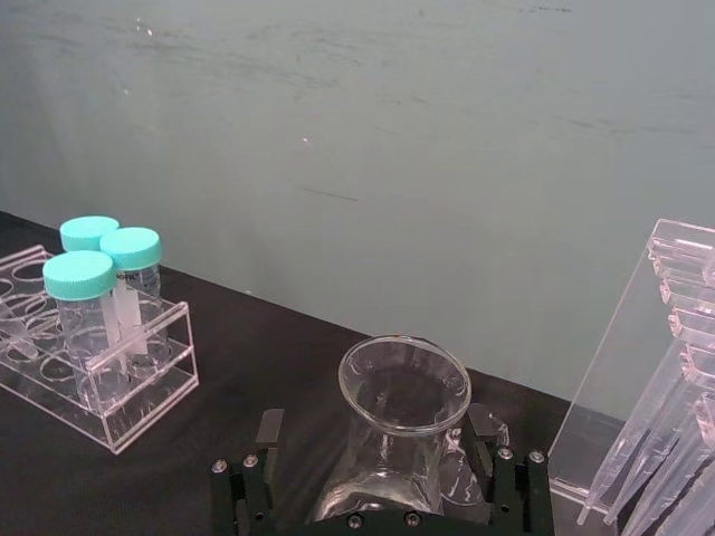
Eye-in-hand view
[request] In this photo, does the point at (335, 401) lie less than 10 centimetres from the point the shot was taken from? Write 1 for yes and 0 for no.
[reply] 0
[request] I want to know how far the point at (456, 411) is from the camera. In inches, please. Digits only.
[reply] 6.1
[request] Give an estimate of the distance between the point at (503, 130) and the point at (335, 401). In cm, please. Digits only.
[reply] 45.3
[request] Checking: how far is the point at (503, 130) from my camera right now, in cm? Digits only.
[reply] 60.2
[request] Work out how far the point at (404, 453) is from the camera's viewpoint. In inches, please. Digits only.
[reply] 5.6
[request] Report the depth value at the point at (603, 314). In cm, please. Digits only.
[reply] 66.1
